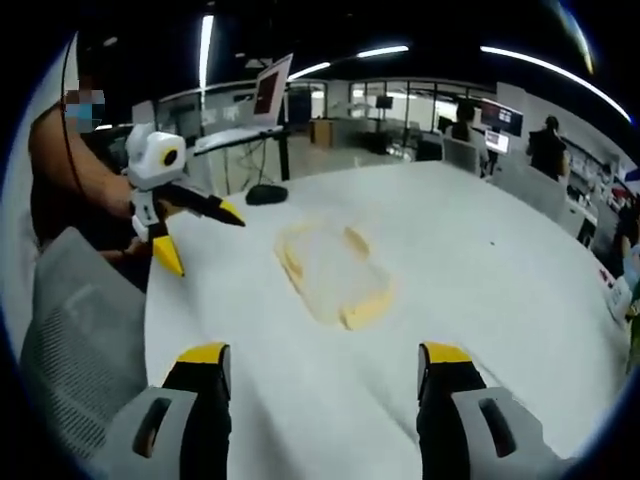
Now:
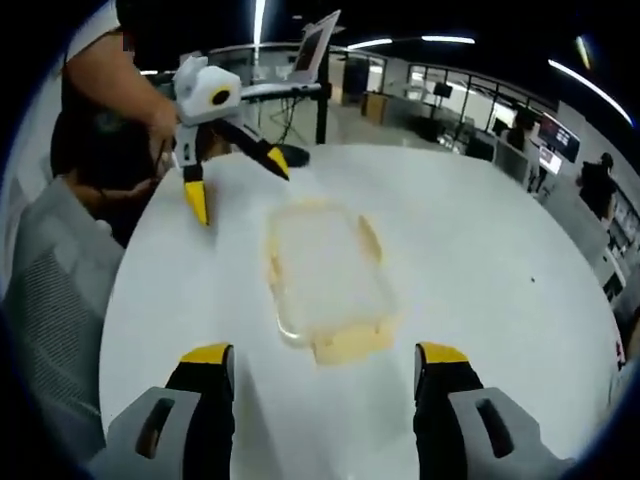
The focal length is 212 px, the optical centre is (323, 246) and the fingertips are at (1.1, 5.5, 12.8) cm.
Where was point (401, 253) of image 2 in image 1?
[385, 247]
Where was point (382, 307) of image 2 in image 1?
[377, 287]
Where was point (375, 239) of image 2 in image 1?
[361, 240]
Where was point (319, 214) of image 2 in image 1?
[313, 233]
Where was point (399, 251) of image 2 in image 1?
[383, 246]
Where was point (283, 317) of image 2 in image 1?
[310, 308]
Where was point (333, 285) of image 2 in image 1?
[341, 278]
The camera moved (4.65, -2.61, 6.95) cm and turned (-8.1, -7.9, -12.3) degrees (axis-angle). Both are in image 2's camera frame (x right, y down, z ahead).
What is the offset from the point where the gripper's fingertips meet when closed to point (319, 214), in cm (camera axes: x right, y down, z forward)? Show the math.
In image 1: (313, 233)
Lens distortion: small
Corrected for the turn = (313, 233) rotated by (8.1, 7.9, 12.3) degrees = (349, 204)
Shift in x = 349 - 319 = 30 px
Pixels from centre = 349 - 323 = 26 px
Depth = (focal length * move right - pixels from centre * move ahead) / shift = (212 * 4.65 - 26 * 6.95) / 30 = (985.8 - 180.7) / 30 = 805.1 / 30 = 26.8 cm
Right of the camera = (x - centre x) * depth / focal length = (319 - 323) * 26.8 / 212 = -0.5 cm
Down from the camera = (y - centre y) * depth / focal length = (214 - 246) * 26.8 / 212 = -4.0 cm
Offset = (right, down, depth) - fingertips = (-0.5, -4.0, 26.8) - (1.1, 5.5, 12.8) = (-1.6, -9.5, 14.0) cm
If I closed now, would that point be between the fingertips? no
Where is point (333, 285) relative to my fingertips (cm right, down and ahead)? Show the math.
In image 1: (341, 278)
Lens distortion: small
Corrected for the turn = (341, 278) rotated by (8.1, 7.9, 12.3) degrees = (366, 255)
Shift in x = 366 - 333 = 33 px
Pixels from centre = 366 - 323 = 43 px
Depth = (focal length * move right - pixels from centre * move ahead) / shift = (212 * 4.65 - 43 * 6.95) / 33 = (985.8 - 298.85) / 33 = 686.95 / 33 = 20.8 cm
Right of the camera = (x - centre x) * depth / focal length = (333 - 323) * 20.8 / 212 = 1.0 cm
Down from the camera = (y - centre y) * depth / focal length = (285 - 246) * 20.8 / 212 = 3.8 cm
Offset = (right, down, depth) - fingertips = (1.0, 3.8, 20.8) - (1.1, 5.5, 12.8) = (-0.1, -1.7, 8.0) cm
If I closed now, would that point be between the fingertips? no
